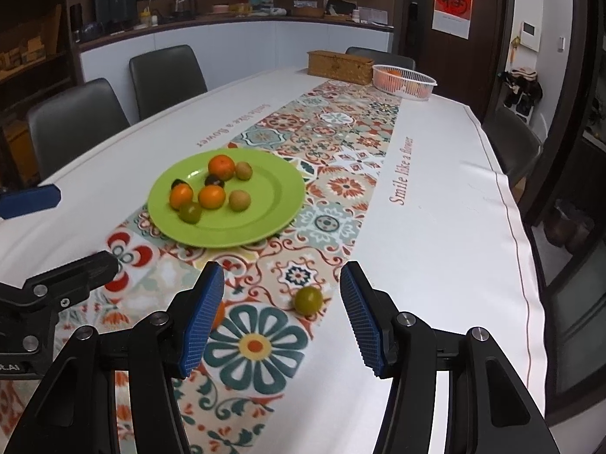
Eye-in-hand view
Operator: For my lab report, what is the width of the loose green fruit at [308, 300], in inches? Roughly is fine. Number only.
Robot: 1
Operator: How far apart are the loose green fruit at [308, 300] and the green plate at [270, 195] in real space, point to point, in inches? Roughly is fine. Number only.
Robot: 7
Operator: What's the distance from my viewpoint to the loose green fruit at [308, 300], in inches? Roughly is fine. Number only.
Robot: 9
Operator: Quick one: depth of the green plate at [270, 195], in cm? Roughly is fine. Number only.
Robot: 37
